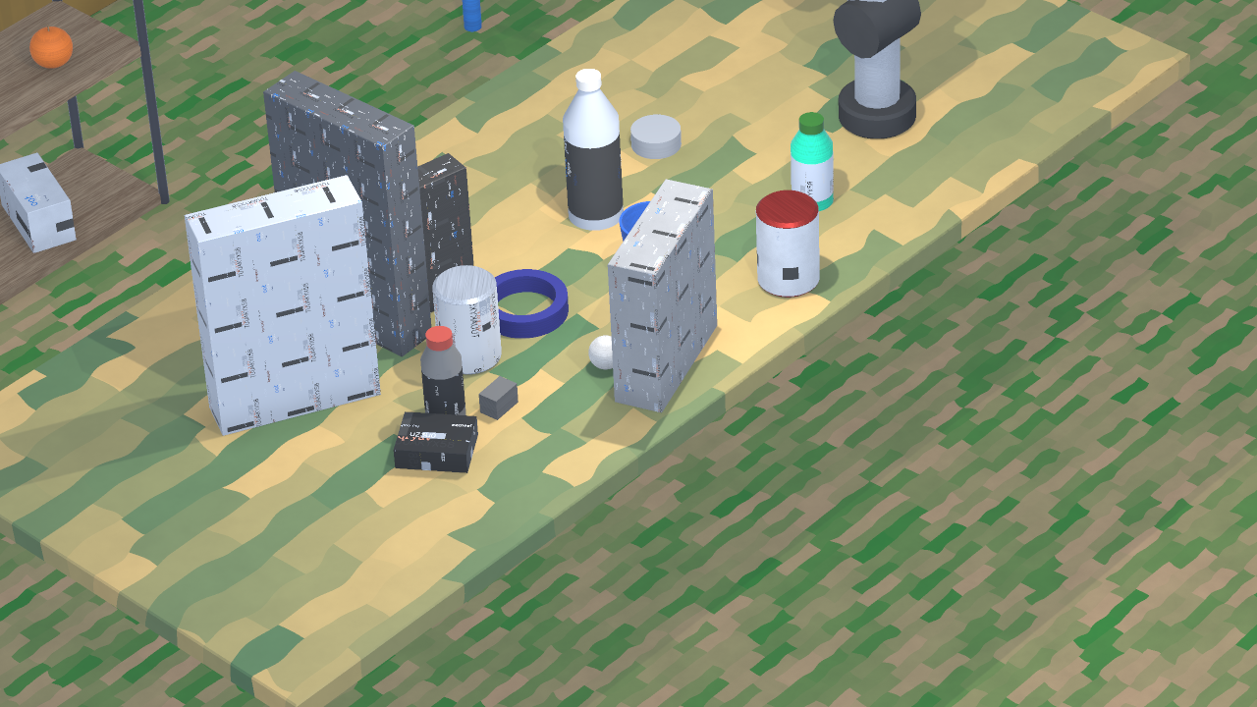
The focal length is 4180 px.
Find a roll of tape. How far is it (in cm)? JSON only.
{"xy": [538, 319], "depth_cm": 491.3}
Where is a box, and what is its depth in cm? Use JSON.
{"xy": [663, 295], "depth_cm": 472.1}
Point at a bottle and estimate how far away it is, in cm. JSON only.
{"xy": [812, 160], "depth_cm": 505.0}
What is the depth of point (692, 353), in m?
4.87
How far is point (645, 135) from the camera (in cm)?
519.8
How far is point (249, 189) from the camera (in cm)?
627.9
